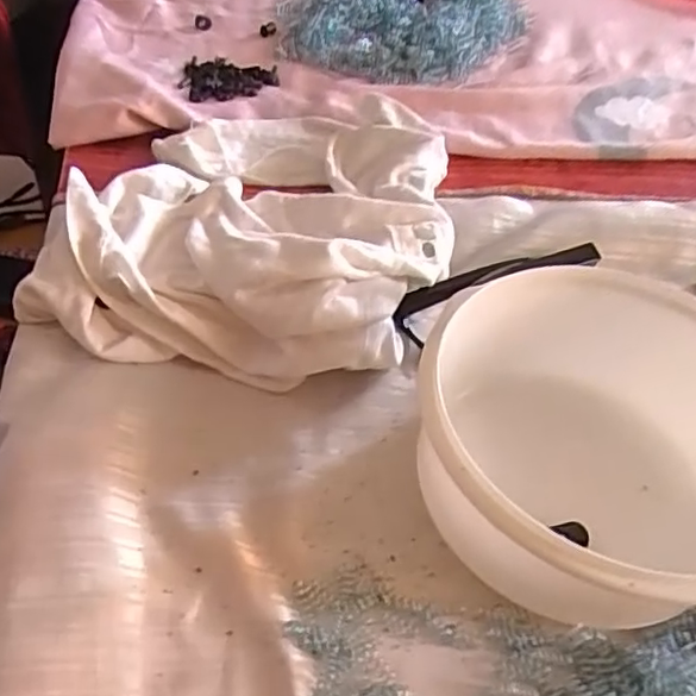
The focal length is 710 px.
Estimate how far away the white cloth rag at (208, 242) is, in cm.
43.4
